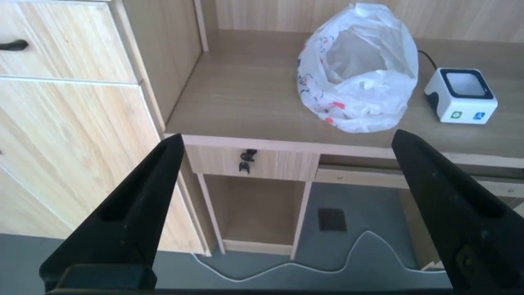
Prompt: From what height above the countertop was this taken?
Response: 39.7 centimeters

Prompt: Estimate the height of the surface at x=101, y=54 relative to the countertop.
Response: 16.1 centimeters

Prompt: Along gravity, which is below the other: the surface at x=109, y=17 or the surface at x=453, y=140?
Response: The surface at x=453, y=140

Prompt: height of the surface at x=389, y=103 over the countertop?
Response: 7.3 centimeters

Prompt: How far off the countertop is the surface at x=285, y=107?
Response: 0.0 centimeters

